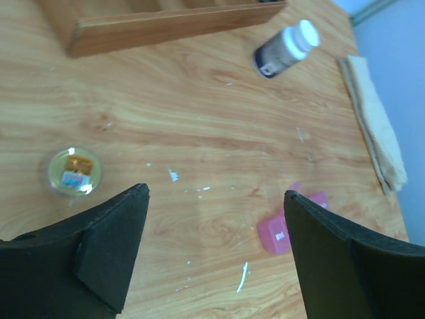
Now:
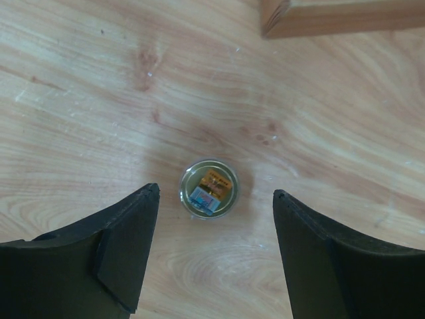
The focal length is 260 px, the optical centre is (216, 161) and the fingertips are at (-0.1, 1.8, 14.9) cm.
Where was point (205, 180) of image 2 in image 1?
[69, 164]
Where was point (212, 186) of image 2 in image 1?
[77, 167]
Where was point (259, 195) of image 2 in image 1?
[118, 167]
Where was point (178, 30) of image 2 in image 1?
out of view
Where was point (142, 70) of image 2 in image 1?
out of view
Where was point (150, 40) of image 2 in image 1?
out of view
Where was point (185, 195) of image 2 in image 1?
[57, 182]
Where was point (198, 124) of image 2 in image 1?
[43, 130]
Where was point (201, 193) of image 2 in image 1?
[70, 175]
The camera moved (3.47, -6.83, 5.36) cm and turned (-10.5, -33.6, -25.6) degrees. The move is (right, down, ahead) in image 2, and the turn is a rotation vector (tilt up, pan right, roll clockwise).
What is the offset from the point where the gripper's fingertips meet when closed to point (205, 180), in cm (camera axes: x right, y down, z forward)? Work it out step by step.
In image 1: (69, 164)
Lens distortion: small
Corrected for the turn = (69, 164) rotated by (10.5, 33.6, 25.6) degrees = (251, 93)
Disparity in y = 93 - 180 = -87 px
Pixels from centre = 93 - 161 = -68 px
Depth = (focal length * move down - pixels from centre * move ahead) / disparity = (260 * (-6.83) - (-68) * 5.36) / (-87) = (-1775.8 - (-364.48)) / (-87) = -1411.32 / (-87) = 16.2 cm
Right of the camera = (x - centre x) * depth / focal length = (205 - 216) * 16.2 / 260 = -0.7 cm
Down from the camera = (y - centre y) * depth / focal length = (180 - 161) * 16.2 / 260 = 1.2 cm
Offset = (right, down, depth) - fingertips = (-0.7, 1.2, 16.2) - (-0.1, 1.8, 14.9) = (-0.6, -0.6, 1.3) cm
If I closed now, would that point be between the fingertips? maybe
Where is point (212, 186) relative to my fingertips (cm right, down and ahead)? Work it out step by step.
In image 1: (77, 167)
Lens distortion: small
Corrected for the turn = (77, 167) rotated by (10.5, 33.6, 25.6) degrees = (256, 98)
Disparity in y = 98 - 186 = -88 px
Pixels from centre = 98 - 161 = -63 px
Depth = (focal length * move down - pixels from centre * move ahead) / disparity = (260 * (-6.83) - (-63) * 5.36) / (-88) = (-1775.8 - (-337.68)) / (-88) = -1438.12 / (-88) = 16.3 cm
Right of the camera = (x - centre x) * depth / focal length = (212 - 216) * 16.3 / 260 = -0.3 cm
Down from the camera = (y - centre y) * depth / focal length = (186 - 161) * 16.3 / 260 = 1.6 cm
Offset = (right, down, depth) - fingertips = (-0.3, 1.6, 16.3) - (-0.1, 1.8, 14.9) = (-0.2, -0.2, 1.4) cm
If I closed now, would that point be between the fingertips? maybe
